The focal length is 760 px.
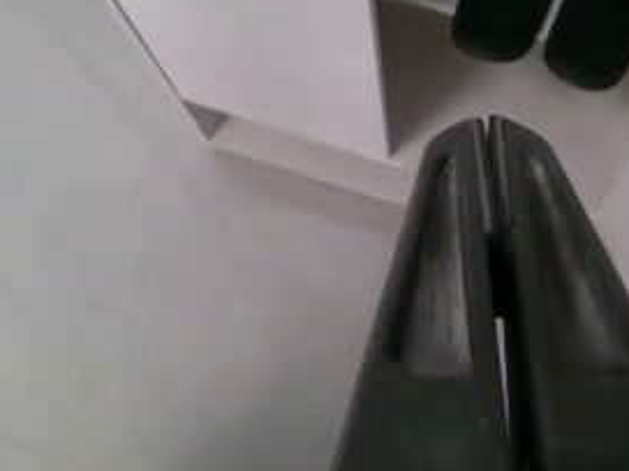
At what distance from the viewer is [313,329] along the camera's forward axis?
3.291ft

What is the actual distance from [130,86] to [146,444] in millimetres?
497

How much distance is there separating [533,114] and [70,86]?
676 millimetres

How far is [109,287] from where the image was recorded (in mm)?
1065

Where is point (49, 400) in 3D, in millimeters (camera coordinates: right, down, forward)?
(-335, 211, 1058)

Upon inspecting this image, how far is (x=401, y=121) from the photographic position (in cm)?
90.3

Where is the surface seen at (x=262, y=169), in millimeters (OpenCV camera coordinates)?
(-67, -92, 1049)

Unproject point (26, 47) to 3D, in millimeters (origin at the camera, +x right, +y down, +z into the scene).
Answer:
(-421, -284, 1181)

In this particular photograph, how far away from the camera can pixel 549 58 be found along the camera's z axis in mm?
641

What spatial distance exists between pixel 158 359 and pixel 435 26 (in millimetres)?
559

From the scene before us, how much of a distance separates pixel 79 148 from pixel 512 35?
0.693 meters

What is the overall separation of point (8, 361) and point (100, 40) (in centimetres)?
46.9

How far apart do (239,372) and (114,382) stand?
16.4 centimetres

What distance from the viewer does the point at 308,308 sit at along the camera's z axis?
100.9 cm

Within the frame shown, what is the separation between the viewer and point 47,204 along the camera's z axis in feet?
3.641

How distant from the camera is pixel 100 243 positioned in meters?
1.081

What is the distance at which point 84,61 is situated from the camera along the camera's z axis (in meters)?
1.158

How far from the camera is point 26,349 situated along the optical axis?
42.38 inches
